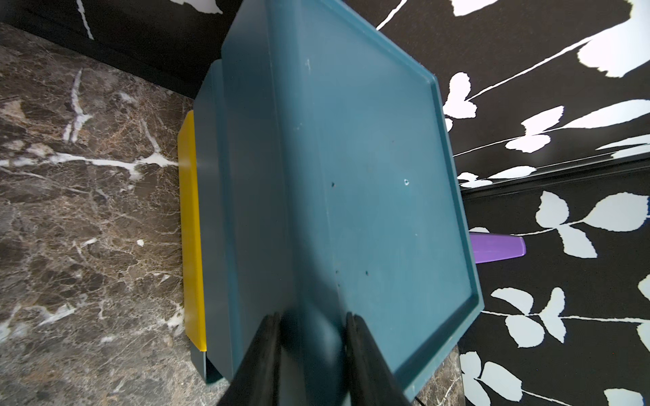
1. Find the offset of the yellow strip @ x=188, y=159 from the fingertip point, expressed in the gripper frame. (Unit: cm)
left 12.5, up 1.9, forward 14.8
